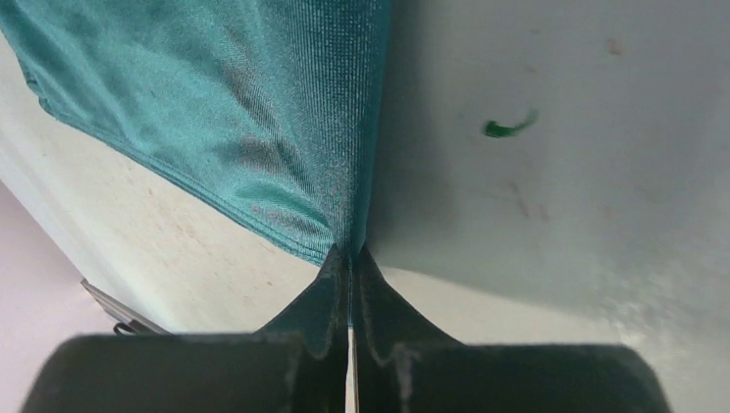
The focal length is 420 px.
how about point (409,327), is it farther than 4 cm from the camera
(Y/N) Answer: Y.
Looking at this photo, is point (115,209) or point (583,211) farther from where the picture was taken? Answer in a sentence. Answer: That would be point (115,209).
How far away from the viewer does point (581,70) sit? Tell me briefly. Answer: 7.6 cm.
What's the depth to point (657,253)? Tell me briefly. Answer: Somewhere near 8.8 cm.
